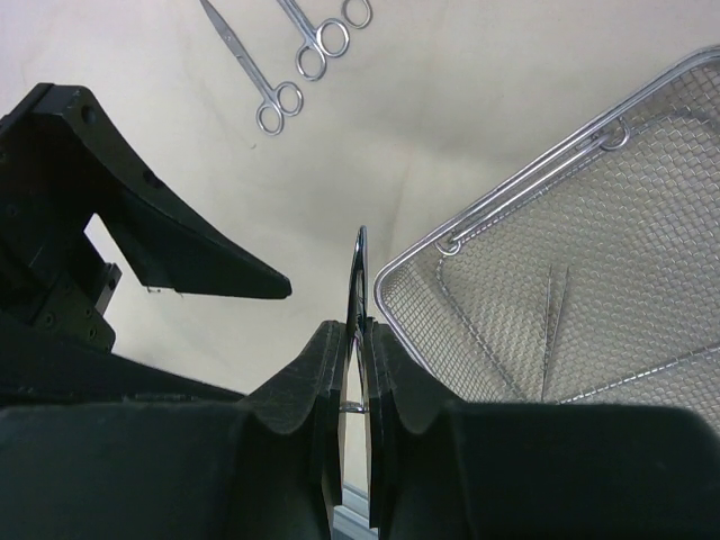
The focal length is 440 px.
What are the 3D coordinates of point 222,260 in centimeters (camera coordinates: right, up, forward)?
(-6.2, 0.4, 20.4)

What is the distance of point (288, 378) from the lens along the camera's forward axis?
0.297 feet

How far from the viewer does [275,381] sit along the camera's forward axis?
0.09 metres

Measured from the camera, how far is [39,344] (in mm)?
131

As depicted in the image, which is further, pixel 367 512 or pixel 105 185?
pixel 367 512

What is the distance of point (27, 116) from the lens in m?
0.15

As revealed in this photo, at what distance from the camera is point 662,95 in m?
0.27

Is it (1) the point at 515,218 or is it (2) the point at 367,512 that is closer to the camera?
(1) the point at 515,218

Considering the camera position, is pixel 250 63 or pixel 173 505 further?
pixel 250 63

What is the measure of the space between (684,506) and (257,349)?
1.614 feet

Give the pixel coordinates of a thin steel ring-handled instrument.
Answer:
(360, 271)

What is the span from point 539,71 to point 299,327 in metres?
0.31

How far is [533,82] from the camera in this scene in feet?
0.97

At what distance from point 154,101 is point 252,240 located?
0.564 ft

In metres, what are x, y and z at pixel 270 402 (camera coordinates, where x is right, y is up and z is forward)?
(-0.015, -0.023, 0.078)

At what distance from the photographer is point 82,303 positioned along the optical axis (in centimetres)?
18.4

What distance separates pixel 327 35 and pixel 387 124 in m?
0.08

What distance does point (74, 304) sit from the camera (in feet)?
0.59
